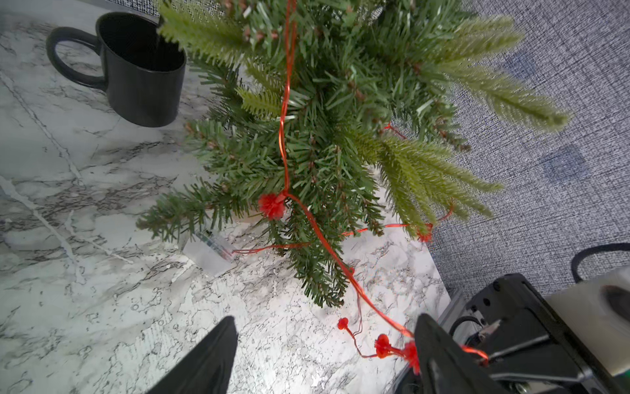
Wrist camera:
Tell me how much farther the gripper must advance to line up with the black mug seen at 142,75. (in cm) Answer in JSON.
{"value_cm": 21.4}
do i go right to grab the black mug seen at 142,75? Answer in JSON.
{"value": false}
